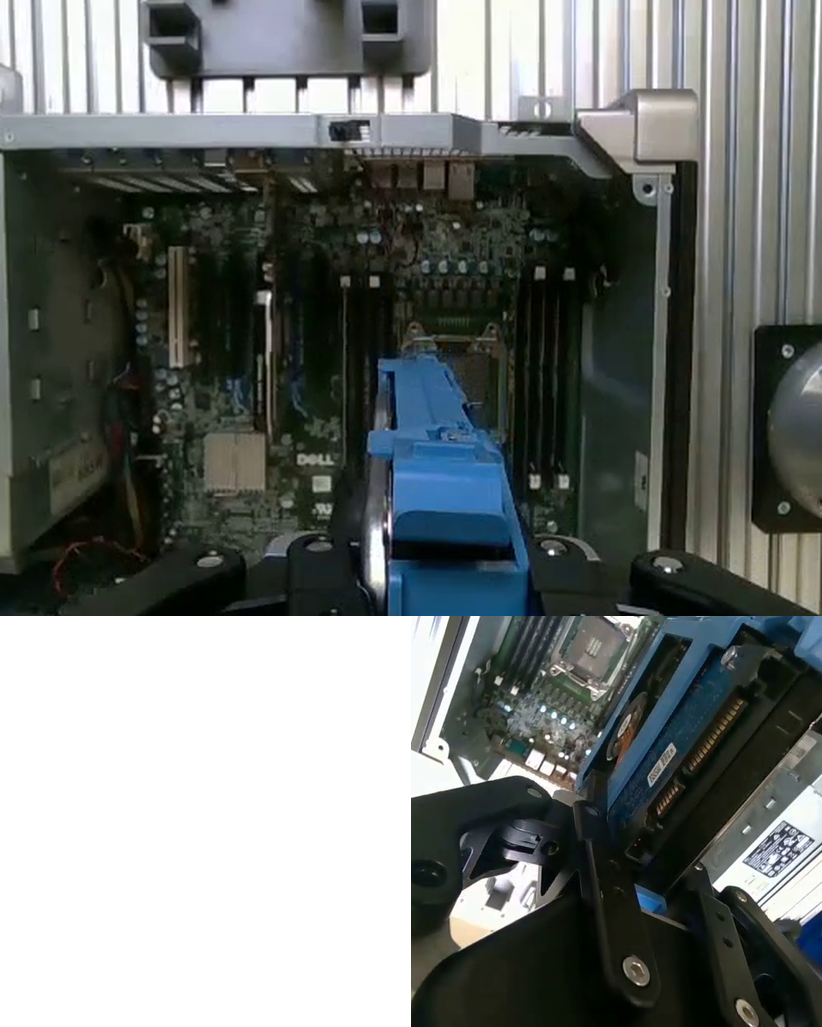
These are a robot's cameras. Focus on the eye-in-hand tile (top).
> Work out how far the motherboard at (339,332) is from the camera's viewpoint. (in mm) Leave out the unit.
462
> depth from camera for the point at (819,224)
(in mm) Leave out the unit.
498
> How far is the blue bracket at (444,521) from where the picture was taken in mm? Leave out the unit.
99
> depth of the point at (640,513)
(in mm) Leave out the unit.
361
> Would the point at (806,263) be more than 400 millimeters from the camera in this shot? Reply YES or NO.
YES
